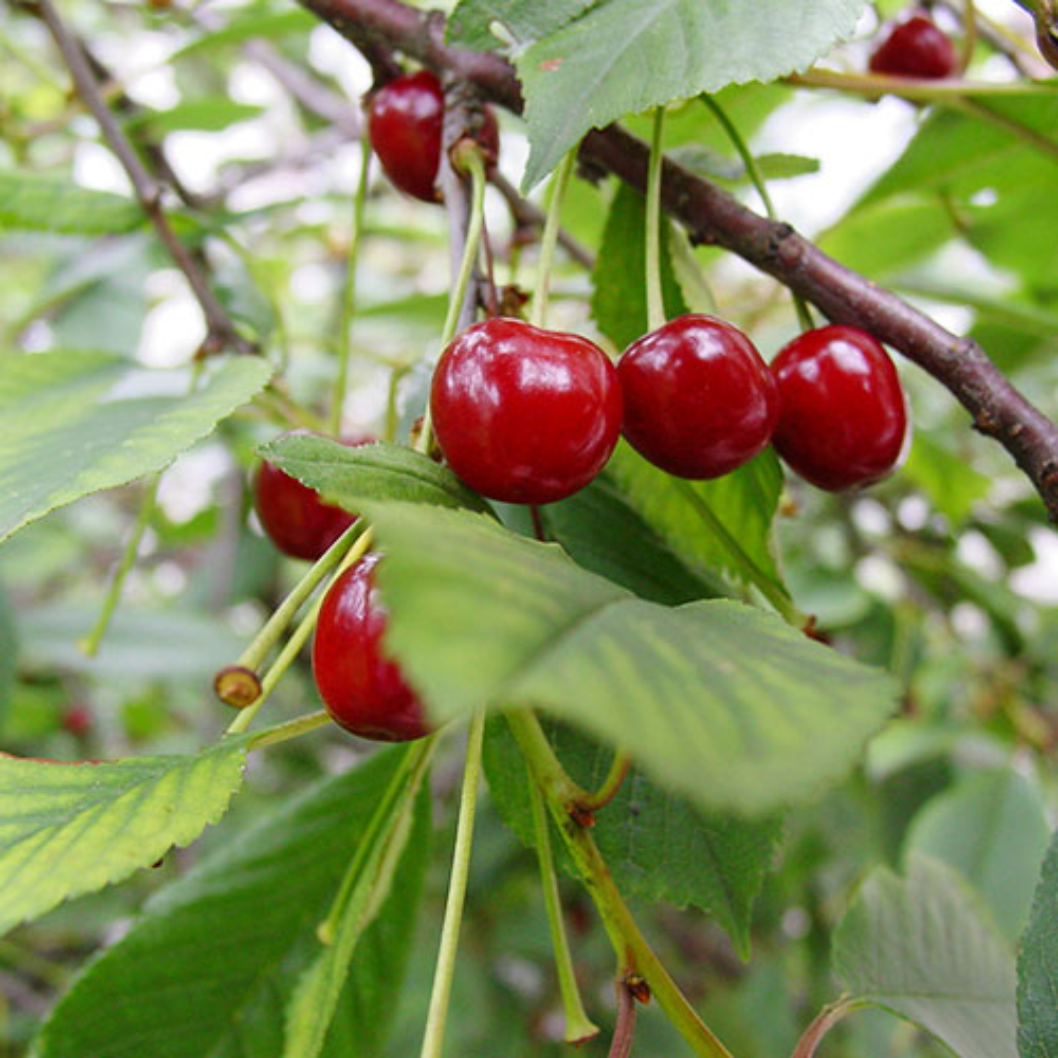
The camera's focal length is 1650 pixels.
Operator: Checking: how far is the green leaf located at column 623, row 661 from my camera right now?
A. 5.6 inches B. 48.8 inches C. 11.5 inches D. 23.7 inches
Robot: A
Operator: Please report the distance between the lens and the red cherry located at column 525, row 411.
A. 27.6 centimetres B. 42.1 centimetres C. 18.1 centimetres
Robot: C
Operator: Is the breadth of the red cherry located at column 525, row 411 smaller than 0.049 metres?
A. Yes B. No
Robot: A
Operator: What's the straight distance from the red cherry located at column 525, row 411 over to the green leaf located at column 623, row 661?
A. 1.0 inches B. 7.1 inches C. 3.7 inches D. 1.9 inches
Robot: D
